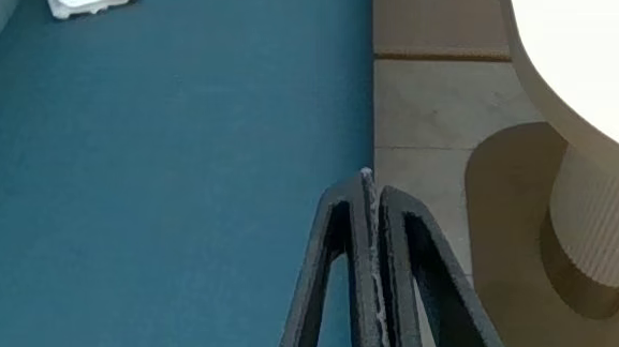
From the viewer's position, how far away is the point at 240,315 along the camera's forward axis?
660 mm

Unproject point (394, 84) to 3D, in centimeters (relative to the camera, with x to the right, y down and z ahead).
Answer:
(20.8, -21.5, 170.4)

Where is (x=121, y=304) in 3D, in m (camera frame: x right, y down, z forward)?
(-0.184, 0.130, 0.674)

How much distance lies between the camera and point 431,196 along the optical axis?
1423 millimetres

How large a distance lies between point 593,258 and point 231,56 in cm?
64.3

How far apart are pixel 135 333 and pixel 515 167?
103.3cm

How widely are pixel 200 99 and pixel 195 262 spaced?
271 millimetres

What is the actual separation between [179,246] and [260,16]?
44.8 centimetres

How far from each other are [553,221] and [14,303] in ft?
2.902

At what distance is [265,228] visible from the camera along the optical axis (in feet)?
2.420

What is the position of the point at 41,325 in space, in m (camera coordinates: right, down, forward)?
(-0.260, 0.148, 0.662)

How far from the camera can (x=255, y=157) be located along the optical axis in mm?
819

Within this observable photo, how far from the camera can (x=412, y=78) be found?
171.8 centimetres

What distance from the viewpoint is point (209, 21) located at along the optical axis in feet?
3.409

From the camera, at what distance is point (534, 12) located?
18.25 inches

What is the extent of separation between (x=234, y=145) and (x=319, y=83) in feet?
0.517

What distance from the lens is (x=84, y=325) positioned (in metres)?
0.660

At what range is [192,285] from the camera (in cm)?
68.8
